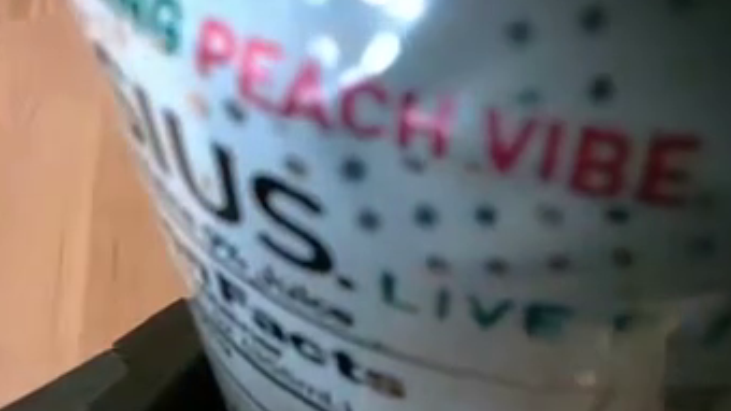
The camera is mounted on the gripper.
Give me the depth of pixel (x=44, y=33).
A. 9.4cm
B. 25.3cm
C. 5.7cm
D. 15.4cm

B. 25.3cm

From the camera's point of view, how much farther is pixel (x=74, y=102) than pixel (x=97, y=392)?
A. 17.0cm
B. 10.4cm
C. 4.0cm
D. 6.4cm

A. 17.0cm

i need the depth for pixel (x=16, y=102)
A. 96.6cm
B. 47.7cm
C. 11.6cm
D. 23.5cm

D. 23.5cm

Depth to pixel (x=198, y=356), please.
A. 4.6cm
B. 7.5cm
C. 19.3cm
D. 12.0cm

B. 7.5cm

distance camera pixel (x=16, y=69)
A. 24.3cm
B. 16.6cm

A. 24.3cm

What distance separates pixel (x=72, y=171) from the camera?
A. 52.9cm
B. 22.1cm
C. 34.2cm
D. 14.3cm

B. 22.1cm

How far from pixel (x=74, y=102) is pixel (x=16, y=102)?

1.9cm

